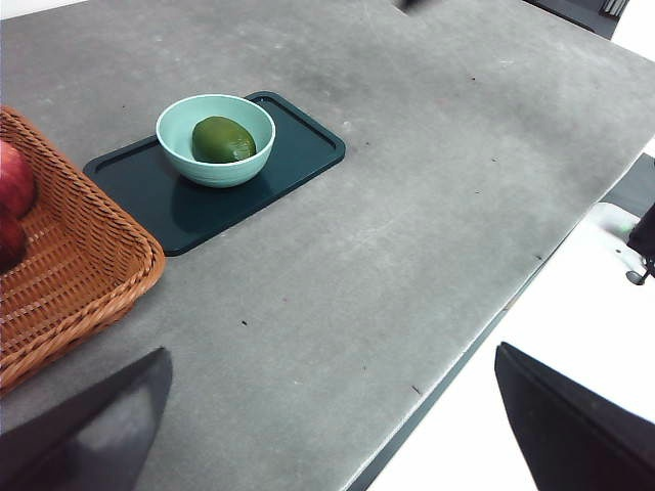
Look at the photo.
Fingertips to the wicker basket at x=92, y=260: how far in mm? Roughly is fine. Digits only. 370
